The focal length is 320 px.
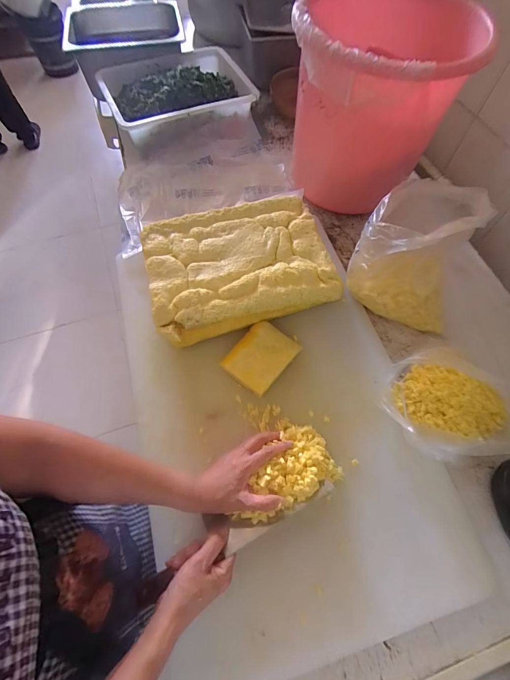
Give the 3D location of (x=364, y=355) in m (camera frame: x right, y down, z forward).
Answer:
(0.202, 0.028, 0.594)

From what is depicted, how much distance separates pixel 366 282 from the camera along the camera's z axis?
62.2cm

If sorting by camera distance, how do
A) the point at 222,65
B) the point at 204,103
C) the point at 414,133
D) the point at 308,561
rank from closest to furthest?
the point at 308,561
the point at 414,133
the point at 204,103
the point at 222,65

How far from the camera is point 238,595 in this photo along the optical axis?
1.463 feet

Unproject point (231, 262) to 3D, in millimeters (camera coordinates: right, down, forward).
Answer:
(-44, -148, 608)

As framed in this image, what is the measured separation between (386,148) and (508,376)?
1.894 feet

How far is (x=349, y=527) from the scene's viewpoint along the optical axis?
1.639 feet

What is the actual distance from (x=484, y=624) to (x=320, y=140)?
0.922 metres

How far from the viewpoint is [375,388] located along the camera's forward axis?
555 mm

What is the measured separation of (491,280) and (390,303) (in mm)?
302

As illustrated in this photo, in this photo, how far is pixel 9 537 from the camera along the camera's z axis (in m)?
0.240

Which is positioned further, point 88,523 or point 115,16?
point 115,16

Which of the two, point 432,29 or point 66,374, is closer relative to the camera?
point 432,29

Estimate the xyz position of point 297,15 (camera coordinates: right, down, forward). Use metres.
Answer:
(0.075, -0.576, 0.568)

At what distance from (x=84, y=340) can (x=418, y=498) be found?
1.796m

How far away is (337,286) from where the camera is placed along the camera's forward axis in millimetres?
592

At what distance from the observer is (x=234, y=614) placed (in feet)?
1.434

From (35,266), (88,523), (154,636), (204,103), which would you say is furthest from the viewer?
(35,266)

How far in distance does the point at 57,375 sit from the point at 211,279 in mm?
1545

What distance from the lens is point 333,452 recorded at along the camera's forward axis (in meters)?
0.541

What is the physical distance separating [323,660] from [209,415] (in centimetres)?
36.7

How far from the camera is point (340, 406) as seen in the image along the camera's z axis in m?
0.564

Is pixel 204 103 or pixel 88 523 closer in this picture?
pixel 88 523
